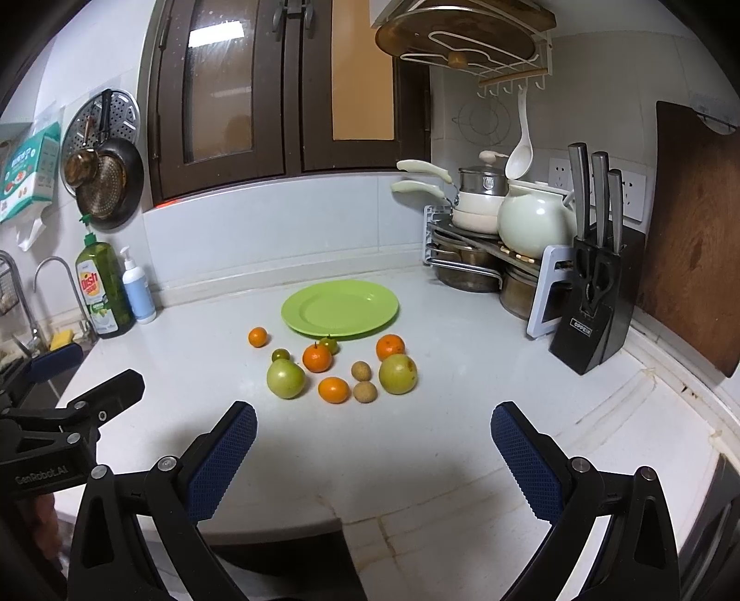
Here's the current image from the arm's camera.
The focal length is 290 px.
### When the yellow-green apple located at 398,375 is pulled away from the knife block located at 595,301, which side of the yellow-green apple located at 398,375 goes last, left or right?
(1) right
(2) left
1

### Pulling a string tight with the green apple located at 286,379 as the anchor and the knife block located at 595,301 as the far end, which way does it stretch in the image, right or left?
(1) right
(2) left
1

